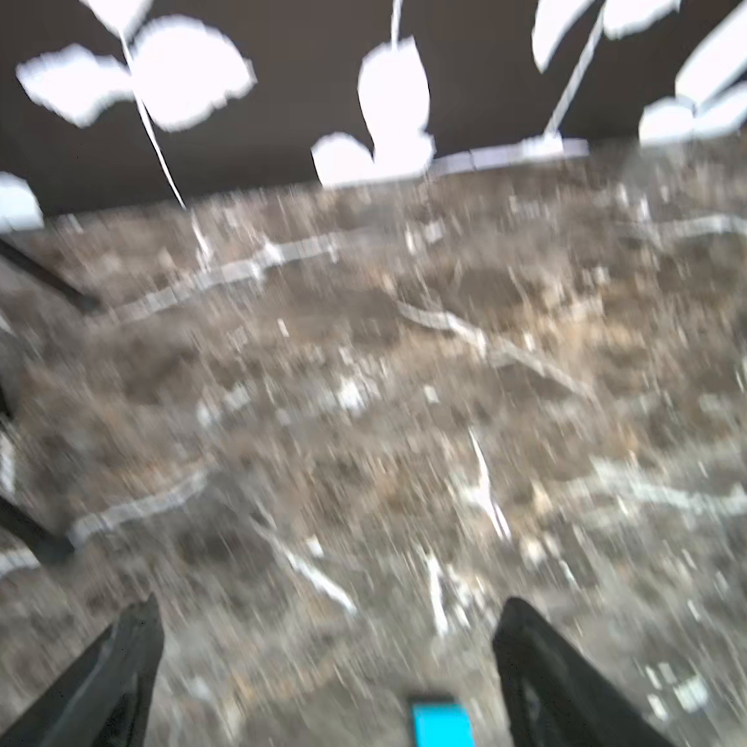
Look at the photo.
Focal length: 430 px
### To center the gripper's aim on the blue block at pixel column 443, row 725, which vertical direction in the camera picture?
a: down
b: up
a: down

### The blue block at pixel column 443, row 725 is on the left or the right of the end effector?
a: left
b: right
b: right

### How much approach distance remains between the fingertips and the blue block at pixel column 443, row 725?
a: 0.064 m
b: 0.030 m
a: 0.064 m

